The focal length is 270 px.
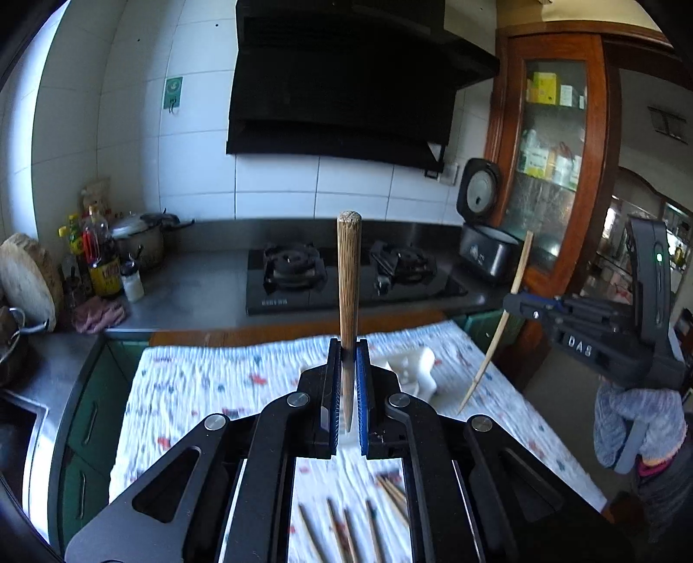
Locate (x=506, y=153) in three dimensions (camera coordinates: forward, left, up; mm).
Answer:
(1063, -783, 631)

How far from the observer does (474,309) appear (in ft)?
2.818

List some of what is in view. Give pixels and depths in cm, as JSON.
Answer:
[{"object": "brown wooden chopstick", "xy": [349, 277], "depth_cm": 9.7}, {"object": "pot", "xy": [139, 238], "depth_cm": 69.1}, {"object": "white utensil holder", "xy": [412, 368], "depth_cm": 39.8}, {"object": "wooden cabinet", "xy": [550, 173], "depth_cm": 88.8}, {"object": "patterned cloth", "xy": [208, 389], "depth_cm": 41.7}, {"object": "steel counter", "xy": [195, 294], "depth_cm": 70.2}]

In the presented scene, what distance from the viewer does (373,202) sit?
1148 millimetres

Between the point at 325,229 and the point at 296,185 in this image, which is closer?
the point at 296,185

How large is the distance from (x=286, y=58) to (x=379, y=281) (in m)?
0.852

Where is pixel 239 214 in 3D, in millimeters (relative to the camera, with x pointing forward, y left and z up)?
(992, 446, 266)

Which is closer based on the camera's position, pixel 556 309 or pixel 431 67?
pixel 556 309

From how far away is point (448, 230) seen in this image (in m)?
1.312

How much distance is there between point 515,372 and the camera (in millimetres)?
1079

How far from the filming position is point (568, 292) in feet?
2.796

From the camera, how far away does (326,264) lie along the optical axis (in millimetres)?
982

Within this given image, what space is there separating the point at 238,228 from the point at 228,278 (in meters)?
0.277

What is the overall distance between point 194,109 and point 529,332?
5.529ft

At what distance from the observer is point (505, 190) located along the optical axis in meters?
1.117

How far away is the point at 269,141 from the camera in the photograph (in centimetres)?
84.0

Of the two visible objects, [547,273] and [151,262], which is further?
[547,273]

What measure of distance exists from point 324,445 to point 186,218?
3.659ft
